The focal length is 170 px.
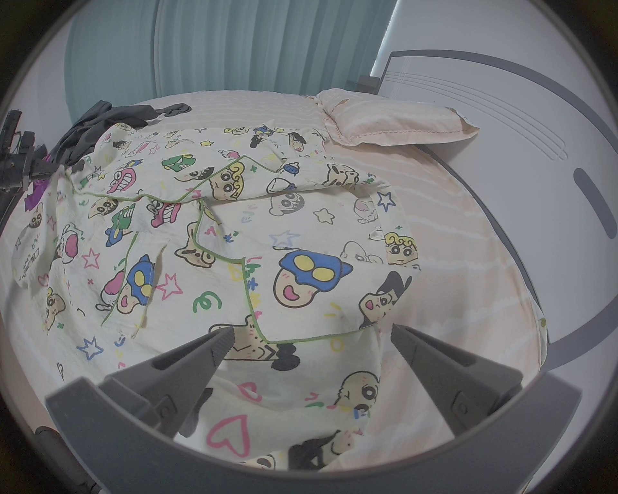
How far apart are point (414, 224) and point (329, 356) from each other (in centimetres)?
20.9

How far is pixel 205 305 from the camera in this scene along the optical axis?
9.8cm

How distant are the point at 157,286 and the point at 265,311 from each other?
88mm

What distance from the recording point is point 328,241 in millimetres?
153

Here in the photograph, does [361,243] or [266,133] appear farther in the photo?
[266,133]

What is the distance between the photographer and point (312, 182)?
0.598 ft

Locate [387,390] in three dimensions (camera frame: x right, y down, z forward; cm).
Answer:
(5.9, 10.7, 9.3)

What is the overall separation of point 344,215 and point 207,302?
0.497ft

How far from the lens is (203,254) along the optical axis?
0.393 feet

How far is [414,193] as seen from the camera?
0.272 m

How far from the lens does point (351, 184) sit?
7.39 inches

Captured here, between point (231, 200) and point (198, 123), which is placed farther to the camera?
point (198, 123)

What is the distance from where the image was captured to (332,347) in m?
0.098

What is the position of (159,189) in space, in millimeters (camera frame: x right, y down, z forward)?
(-177, -68, 152)

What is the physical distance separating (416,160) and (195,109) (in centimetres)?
72.8

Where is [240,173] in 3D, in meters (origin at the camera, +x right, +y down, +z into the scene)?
(-0.073, -0.080, 0.167)

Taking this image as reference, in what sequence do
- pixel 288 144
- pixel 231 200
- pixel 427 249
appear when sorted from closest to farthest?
pixel 231 200 < pixel 427 249 < pixel 288 144

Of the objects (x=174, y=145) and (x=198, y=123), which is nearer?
(x=174, y=145)

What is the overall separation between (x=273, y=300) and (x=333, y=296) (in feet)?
0.129

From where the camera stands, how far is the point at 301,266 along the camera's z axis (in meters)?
0.114

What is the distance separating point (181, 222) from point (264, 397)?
0.154 m

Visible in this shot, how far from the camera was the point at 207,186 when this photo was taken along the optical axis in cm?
14.8

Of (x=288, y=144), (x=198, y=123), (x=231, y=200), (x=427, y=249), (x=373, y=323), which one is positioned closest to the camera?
(x=373, y=323)
